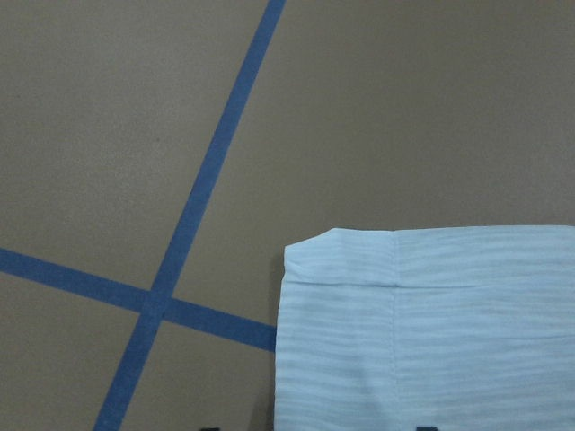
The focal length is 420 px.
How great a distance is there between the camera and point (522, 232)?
187mm

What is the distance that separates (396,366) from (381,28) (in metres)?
0.183

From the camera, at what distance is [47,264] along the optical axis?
0.188 metres

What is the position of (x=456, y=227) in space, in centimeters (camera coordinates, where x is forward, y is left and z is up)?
(18.9, -7.6, -0.4)

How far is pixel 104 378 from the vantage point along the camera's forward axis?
16.8 centimetres

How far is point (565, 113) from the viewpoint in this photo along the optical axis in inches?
8.37

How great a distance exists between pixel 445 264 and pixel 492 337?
0.034 metres

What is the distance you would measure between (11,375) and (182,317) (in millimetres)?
72

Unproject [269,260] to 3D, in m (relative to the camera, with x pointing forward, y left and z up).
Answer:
(0.186, 0.008, -0.019)

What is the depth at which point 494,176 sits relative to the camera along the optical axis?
20.0cm

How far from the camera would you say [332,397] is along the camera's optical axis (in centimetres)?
16.0

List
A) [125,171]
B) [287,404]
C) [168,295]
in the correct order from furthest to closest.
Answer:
[125,171] → [168,295] → [287,404]

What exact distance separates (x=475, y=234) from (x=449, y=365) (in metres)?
0.059

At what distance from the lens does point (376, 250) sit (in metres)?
0.184

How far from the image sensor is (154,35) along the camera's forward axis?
24.1cm

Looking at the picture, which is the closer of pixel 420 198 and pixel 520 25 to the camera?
pixel 420 198

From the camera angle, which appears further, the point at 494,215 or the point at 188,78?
the point at 188,78

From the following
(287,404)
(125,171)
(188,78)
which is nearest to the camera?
(287,404)

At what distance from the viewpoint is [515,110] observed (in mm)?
214

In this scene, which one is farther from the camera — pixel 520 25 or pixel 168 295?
pixel 520 25

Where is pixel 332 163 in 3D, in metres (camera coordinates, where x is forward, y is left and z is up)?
(0.204, -0.022, 0.027)

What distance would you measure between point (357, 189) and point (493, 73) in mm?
103

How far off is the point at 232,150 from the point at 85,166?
0.073 m
